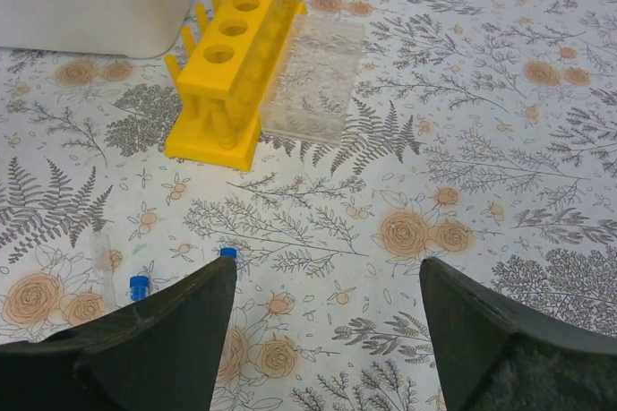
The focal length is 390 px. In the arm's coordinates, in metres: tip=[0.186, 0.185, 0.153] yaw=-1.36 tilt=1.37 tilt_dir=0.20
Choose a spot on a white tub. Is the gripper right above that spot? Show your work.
White tub: at (126, 27)
Spot straight below the gripper: (323, 343)
Offset right in the picture ≈ -0.195 m
Offset up in the picture ≈ 0.289 m
Picture right, in the arm's axes = (cos(yaw), sin(yaw)) = (cos(-1.36), sin(-1.36)) = (0.209, -0.978)
Picture up, in the arm's axes = (-sin(yaw), cos(yaw)) = (0.978, 0.209)
Move = offset right · picture right + offset up · picture up = -0.195 · (0.209, -0.978) + 0.289 · (0.978, 0.209) = (0.242, 0.251) m
Target = tip + move = (0.186, 0.185) + (0.242, 0.251) = (0.428, 0.436) m
Distance to move = √(0.242² + 0.251²) = 0.349 m
Lined up (within 0.02 m)? 0.349 ≥ 0.02, so no
